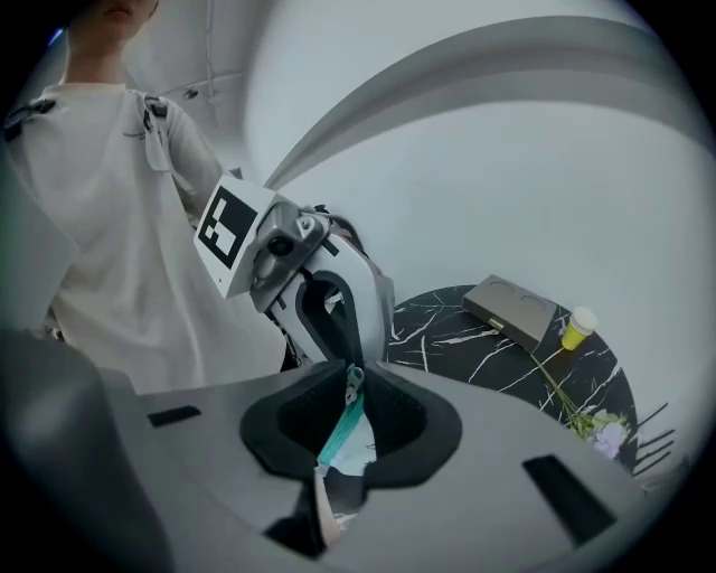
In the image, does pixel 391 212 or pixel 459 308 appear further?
pixel 391 212

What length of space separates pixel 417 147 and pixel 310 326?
0.743 metres

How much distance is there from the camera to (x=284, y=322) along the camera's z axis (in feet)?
0.441

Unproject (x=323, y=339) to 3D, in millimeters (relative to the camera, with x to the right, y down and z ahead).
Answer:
(-26, 45, 125)

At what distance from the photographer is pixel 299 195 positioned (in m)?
1.637

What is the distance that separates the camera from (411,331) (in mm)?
448

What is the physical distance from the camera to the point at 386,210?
817 millimetres

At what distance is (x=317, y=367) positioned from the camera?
97 millimetres

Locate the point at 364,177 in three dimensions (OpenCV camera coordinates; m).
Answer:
(0.035, -0.567, 0.834)

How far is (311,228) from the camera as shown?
0.112 m

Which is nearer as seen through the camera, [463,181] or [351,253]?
[351,253]

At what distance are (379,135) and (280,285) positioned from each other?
0.856m

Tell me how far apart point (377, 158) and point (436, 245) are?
1.655ft

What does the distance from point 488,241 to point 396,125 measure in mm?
588

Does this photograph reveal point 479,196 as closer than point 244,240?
No

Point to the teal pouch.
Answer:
(339, 431)

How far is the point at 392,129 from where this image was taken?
57.0 centimetres

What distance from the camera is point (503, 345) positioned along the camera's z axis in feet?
1.097
